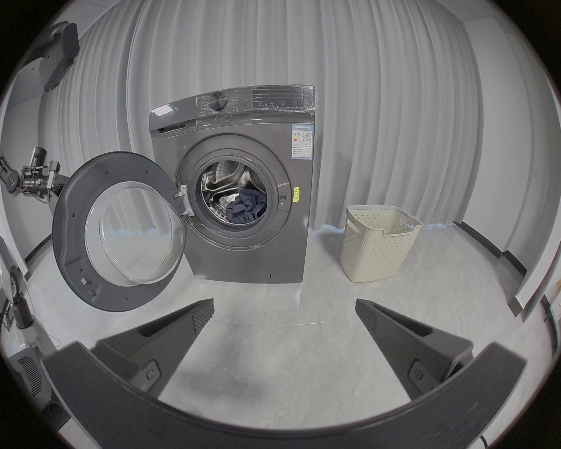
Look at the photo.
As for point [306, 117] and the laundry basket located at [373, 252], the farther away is the laundry basket located at [373, 252].
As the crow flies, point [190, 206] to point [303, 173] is 46.0 cm.
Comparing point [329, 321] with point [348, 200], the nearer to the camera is point [329, 321].
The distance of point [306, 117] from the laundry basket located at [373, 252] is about 63.1 cm.
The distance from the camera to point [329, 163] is 100.3 cm.
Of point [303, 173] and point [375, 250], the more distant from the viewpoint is point [375, 250].
